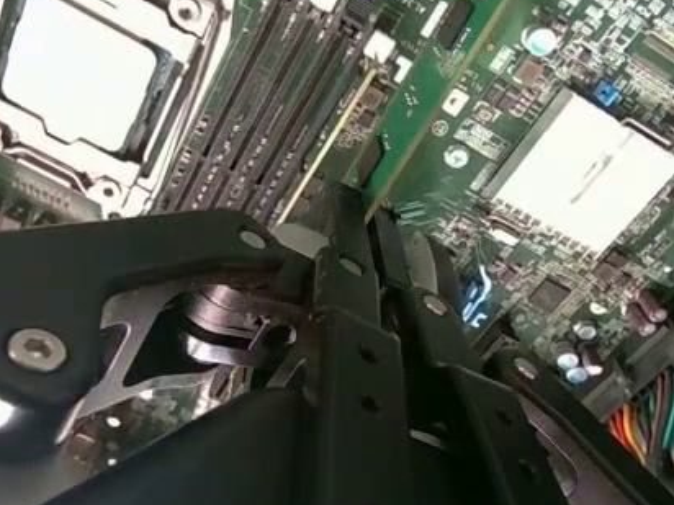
the spot at (579, 218) compared to the spot at (206, 288), nearer - The spot at (206, 288).
depth to the spot at (638, 234) - 9.1 in.
viewer distance to the spot at (593, 56) - 8.0 in.
farthest of the spot at (229, 141) and the spot at (417, 499) - The spot at (229, 141).
